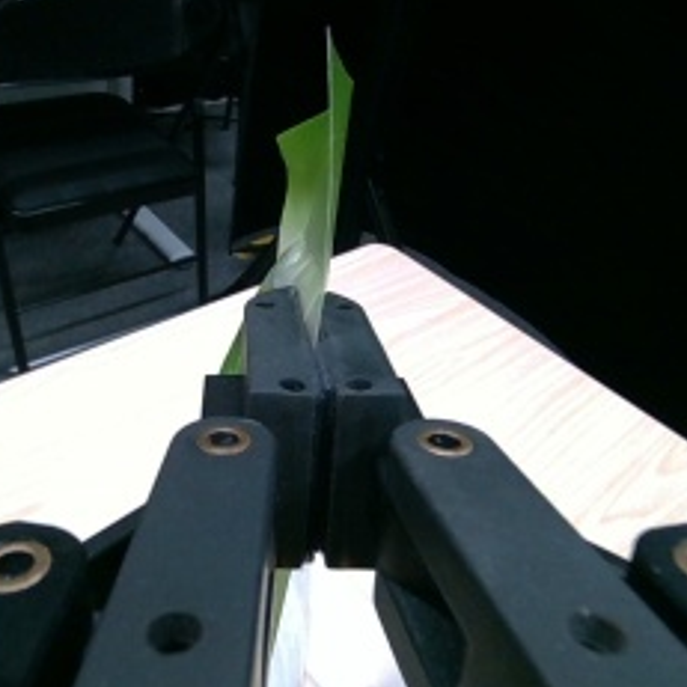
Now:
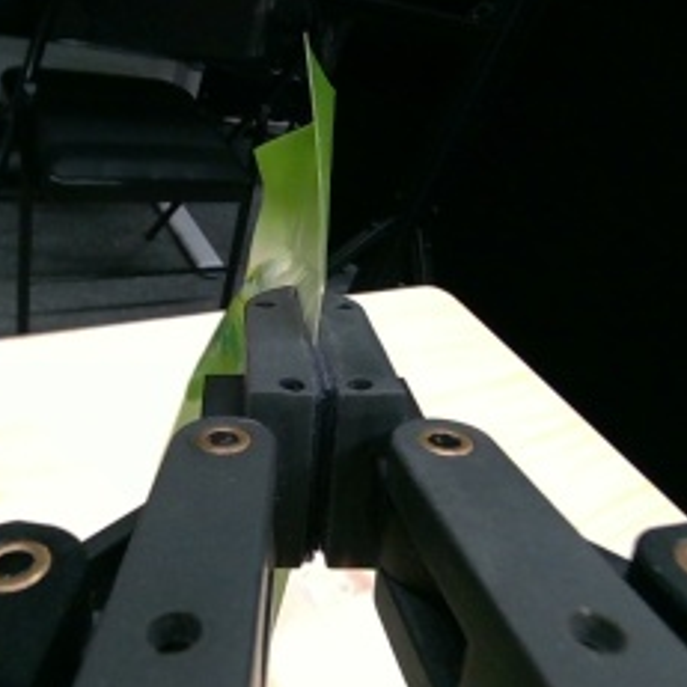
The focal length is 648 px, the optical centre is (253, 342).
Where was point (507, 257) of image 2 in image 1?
[453, 189]
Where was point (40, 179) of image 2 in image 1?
[3, 215]
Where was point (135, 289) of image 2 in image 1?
[116, 295]
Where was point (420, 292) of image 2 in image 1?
[364, 252]
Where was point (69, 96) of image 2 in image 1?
[13, 130]
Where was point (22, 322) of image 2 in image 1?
[19, 351]
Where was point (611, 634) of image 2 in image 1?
on the gripper
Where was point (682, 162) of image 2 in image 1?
[589, 70]
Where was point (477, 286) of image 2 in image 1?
[433, 222]
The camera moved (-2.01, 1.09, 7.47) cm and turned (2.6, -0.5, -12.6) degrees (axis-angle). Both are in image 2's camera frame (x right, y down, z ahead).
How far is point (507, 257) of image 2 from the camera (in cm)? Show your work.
Match in image 1: (453, 189)
Lens distortion: small
Corrected for the turn = (453, 189) rotated by (-2.6, 0.5, 12.6) degrees = (483, 267)
Disparity in x = 483 - 507 = -24 px
Pixels from centre = 483 - 253 = 230 px
Depth = (focal length * move right - pixels from centre * move ahead) / disparity = (648 * (-2.01) - 230 * 7.47) / (-24) = (-1302.48 - 1718.1) / (-24) = -3020.58 / (-24) = 125.9 cm
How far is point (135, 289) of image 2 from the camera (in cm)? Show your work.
Match in image 1: (116, 295)
Lens distortion: small
Corrected for the turn = (116, 295) rotated by (-2.6, 0.5, 12.6) degrees = (133, 296)
Disparity in y = 296 - 289 = 7 px, too small to triangulate
Depth by eye ≈ 148.5 cm
